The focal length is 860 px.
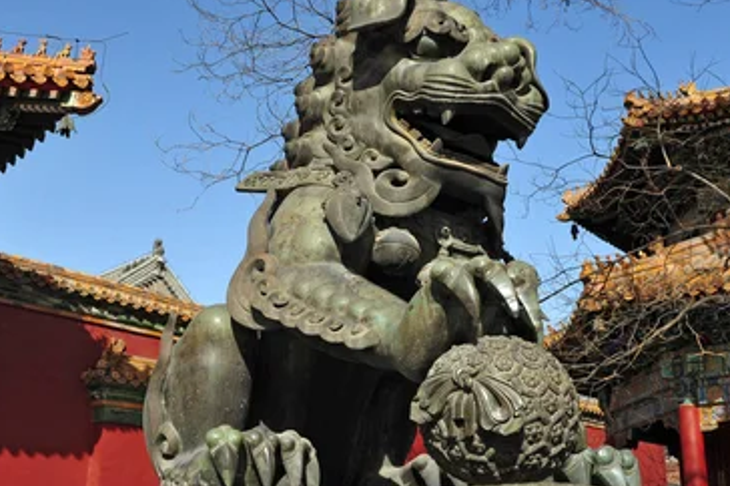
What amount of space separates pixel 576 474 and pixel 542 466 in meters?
0.26

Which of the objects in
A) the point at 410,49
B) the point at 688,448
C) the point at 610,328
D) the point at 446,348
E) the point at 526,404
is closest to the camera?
the point at 526,404

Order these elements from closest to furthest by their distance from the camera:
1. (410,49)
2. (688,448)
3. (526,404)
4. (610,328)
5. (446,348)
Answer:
(526,404) → (446,348) → (410,49) → (610,328) → (688,448)

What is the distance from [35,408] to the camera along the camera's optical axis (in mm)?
9092

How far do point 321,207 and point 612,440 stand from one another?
11878 mm

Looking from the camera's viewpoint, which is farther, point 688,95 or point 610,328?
point 688,95

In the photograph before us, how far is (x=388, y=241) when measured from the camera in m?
2.26

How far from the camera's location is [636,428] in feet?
40.6

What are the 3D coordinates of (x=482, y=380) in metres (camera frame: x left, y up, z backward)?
(-0.22, -0.25, -1.59)

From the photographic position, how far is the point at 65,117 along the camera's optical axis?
805 centimetres

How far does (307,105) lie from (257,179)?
0.30 metres

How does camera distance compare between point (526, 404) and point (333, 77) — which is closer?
point (526, 404)

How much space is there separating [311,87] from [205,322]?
79 cm

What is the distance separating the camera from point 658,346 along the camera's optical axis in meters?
10.8

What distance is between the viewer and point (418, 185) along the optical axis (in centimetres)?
227

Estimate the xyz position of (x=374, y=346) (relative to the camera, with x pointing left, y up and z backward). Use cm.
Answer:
(-2, -23, -191)

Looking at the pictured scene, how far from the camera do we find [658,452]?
16.7 meters

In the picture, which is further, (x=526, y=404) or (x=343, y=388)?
(x=343, y=388)

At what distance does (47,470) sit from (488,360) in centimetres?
854

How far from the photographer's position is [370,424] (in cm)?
247

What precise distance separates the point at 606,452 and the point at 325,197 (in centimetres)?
94

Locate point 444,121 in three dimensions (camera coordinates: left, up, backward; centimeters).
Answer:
(-21, 32, -231)

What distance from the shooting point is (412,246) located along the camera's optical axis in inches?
89.4
